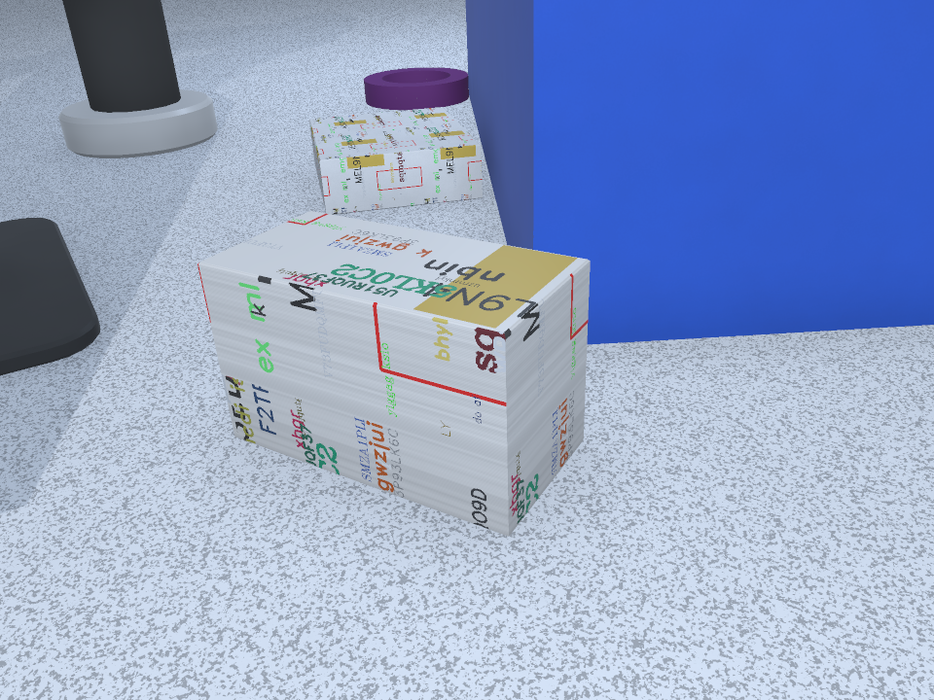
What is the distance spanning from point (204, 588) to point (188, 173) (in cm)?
49.3

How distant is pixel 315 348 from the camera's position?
0.891 feet

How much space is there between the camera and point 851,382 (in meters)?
0.340

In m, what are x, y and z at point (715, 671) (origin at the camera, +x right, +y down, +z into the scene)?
(0.067, 0.087, 0.215)

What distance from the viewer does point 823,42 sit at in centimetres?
31.7

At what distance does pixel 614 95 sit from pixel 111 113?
560 mm

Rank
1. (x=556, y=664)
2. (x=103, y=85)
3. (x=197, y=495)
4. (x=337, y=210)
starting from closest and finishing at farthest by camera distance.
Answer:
(x=556, y=664) → (x=197, y=495) → (x=337, y=210) → (x=103, y=85)

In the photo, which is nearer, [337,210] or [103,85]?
[337,210]

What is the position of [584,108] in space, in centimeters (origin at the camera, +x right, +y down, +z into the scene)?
(4.8, -9.8, 32.5)

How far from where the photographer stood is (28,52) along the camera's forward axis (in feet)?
4.454

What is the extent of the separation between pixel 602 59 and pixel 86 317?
0.279 meters

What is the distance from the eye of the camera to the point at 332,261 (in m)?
0.280

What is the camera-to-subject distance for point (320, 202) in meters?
0.582

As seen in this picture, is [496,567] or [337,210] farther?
[337,210]

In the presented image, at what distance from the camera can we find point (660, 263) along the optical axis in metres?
0.360

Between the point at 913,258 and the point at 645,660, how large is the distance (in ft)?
0.812

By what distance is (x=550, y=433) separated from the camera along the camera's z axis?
0.905 ft

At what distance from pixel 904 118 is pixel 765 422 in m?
0.142

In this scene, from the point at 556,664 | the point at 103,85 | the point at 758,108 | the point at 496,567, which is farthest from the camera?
the point at 103,85

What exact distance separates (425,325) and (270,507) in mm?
94

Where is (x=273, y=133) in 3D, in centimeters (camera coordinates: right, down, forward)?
(-18.8, -21.0, 77.6)

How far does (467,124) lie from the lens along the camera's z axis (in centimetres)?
77.7

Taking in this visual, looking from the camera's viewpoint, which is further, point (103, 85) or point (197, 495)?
point (103, 85)
